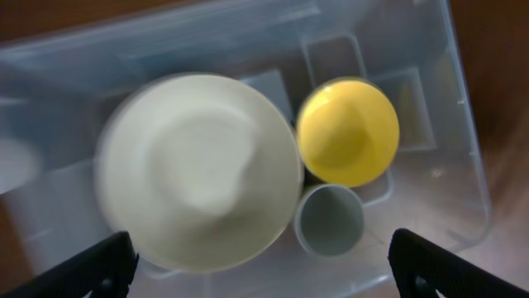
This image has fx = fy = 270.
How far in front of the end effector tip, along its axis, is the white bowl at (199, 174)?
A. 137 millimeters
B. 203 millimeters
B. 203 millimeters

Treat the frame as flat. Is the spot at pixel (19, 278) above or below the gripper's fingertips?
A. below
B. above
A. below

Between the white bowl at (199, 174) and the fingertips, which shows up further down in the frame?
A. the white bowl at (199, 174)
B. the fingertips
B. the fingertips

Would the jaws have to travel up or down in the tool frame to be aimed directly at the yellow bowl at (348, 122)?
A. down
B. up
A. down

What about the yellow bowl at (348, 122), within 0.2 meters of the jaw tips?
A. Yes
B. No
B. No

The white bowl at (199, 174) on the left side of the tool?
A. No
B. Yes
B. Yes

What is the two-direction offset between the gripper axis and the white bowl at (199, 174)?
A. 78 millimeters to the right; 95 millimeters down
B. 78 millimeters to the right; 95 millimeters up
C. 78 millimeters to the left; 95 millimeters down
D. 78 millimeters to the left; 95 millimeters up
C. 78 millimeters to the left; 95 millimeters down

